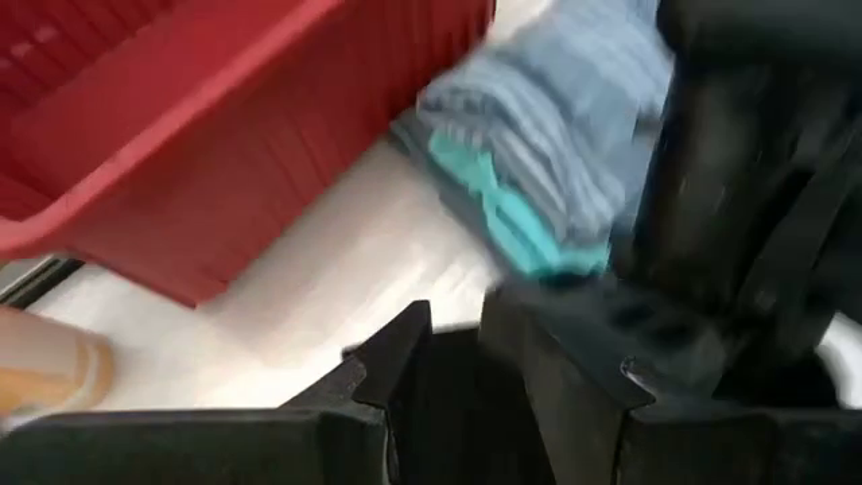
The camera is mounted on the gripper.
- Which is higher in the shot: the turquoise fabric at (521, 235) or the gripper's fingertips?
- The turquoise fabric at (521, 235).
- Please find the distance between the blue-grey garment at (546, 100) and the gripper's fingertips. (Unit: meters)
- Approx. 0.282 m.
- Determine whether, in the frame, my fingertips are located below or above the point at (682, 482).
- Above.
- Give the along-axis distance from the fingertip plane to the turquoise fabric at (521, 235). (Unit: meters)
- Approx. 0.268 m.
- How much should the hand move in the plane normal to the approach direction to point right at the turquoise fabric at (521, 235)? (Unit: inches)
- Right: 2.6 in, down: 2.6 in.
